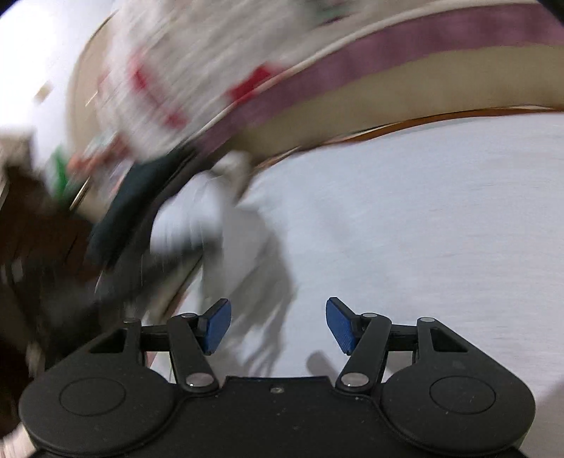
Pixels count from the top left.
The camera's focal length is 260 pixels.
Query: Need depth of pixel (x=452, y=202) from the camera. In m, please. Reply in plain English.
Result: Looking through the camera, pixel (x=452, y=202) is about 0.188m away.
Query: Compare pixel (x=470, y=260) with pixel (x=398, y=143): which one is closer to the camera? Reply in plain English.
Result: Between pixel (x=398, y=143) and pixel (x=470, y=260), the nearer to the camera turns out to be pixel (x=470, y=260).
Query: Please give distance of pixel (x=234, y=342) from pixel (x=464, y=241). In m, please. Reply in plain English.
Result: In the real scene, pixel (x=234, y=342) and pixel (x=464, y=241) are separated by 0.251m, point to point.
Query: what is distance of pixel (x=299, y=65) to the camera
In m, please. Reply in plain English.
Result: The camera is separated from pixel (x=299, y=65) by 0.289m.
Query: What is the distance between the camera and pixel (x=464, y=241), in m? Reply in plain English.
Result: The distance between the lens and pixel (x=464, y=241) is 0.163m.
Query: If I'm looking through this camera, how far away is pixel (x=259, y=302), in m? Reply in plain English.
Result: The camera's distance to pixel (x=259, y=302) comes out to 0.293m.
